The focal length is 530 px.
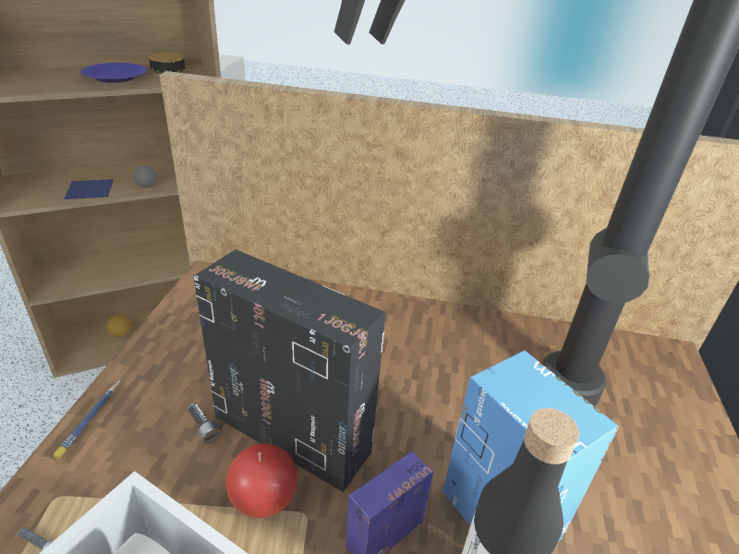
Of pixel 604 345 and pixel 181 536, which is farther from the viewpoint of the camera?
pixel 604 345

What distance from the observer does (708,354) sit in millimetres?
1738

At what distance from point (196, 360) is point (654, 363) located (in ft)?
2.002

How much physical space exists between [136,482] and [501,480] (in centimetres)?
30.3

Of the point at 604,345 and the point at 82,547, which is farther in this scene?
the point at 604,345

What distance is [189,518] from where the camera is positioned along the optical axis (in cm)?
43.1

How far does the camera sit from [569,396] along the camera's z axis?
440 mm

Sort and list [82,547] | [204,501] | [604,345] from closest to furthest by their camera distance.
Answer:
1. [82,547]
2. [204,501]
3. [604,345]

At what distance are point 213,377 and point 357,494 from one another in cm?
20.8

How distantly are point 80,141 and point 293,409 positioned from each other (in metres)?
1.283

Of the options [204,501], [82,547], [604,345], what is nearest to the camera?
[82,547]

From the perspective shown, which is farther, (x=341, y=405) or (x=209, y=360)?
(x=209, y=360)

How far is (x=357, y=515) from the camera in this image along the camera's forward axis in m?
0.448

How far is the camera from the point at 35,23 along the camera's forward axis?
127.4 centimetres

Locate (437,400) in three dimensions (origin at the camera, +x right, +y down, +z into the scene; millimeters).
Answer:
(83, 150, 649)

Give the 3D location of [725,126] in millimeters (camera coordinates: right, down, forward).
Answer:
(1283, -544, 1924)

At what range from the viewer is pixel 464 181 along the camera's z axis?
0.698 meters

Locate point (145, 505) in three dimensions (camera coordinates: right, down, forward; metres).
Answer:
(-0.193, 0.197, 0.461)

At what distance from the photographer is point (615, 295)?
1.806 feet

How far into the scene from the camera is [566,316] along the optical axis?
78.5 cm

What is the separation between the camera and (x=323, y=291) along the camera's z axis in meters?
0.485

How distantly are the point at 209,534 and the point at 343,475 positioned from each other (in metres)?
0.145

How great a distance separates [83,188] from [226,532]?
117.5 centimetres
